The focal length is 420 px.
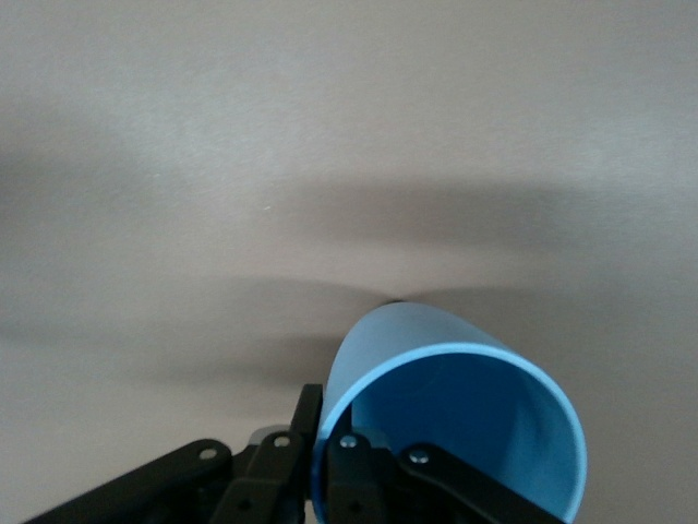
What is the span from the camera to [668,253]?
213 mm

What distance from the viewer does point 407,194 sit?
0.207m

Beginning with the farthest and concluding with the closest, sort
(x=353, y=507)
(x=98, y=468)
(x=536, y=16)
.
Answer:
(x=98, y=468) > (x=536, y=16) > (x=353, y=507)

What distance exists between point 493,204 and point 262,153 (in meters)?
0.115

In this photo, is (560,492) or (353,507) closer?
(353,507)

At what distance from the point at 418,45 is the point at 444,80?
0.020 metres

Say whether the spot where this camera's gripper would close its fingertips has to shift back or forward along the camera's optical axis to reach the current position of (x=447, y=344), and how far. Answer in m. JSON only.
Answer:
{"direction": "back", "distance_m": 0.039}

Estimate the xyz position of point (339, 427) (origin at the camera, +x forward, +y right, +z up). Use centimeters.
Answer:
(13.0, -0.4, -4.9)

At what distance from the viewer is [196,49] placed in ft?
0.633

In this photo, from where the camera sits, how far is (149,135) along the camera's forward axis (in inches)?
7.92

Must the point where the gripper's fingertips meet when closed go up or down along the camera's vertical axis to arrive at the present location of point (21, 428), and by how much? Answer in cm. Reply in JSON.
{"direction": "down", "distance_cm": 2.8}

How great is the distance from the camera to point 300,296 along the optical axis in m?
0.218

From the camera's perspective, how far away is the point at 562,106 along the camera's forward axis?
198mm

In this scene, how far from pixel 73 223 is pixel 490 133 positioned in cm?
21.0

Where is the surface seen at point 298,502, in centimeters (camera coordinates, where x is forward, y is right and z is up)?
(11.8, -1.5, -6.6)

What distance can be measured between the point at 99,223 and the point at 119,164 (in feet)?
0.104

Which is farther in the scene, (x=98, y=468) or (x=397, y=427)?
(x=98, y=468)

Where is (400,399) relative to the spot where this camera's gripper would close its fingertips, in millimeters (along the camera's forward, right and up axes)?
(62, 36, -9)

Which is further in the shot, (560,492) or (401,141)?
(401,141)

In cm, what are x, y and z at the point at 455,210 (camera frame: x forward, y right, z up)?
(20.9, 5.1, 2.8)

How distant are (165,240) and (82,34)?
100 mm

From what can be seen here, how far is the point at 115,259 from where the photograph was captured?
21.4 centimetres

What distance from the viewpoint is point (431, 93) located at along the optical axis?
7.75 inches

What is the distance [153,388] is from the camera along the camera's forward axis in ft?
0.753

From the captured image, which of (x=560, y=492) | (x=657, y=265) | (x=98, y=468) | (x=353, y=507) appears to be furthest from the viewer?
(x=98, y=468)

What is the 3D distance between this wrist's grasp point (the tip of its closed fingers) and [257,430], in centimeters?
7.5
